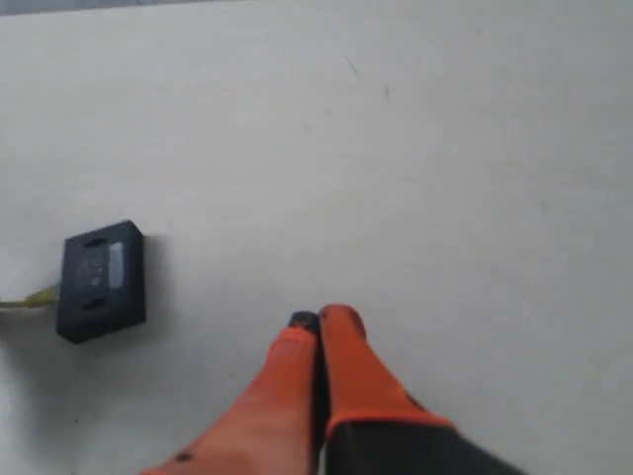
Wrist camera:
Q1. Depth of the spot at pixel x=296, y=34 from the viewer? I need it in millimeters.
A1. I'd say 501 millimeters.

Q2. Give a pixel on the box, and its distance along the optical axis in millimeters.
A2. x=101, y=279, 343 millimeters

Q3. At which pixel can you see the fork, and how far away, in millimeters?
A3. The camera can't see the fork from here.

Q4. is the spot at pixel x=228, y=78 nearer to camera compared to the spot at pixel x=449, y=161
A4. No.

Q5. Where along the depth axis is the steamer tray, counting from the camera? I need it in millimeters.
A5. I can't answer that: there isn't a steamer tray in the photo.

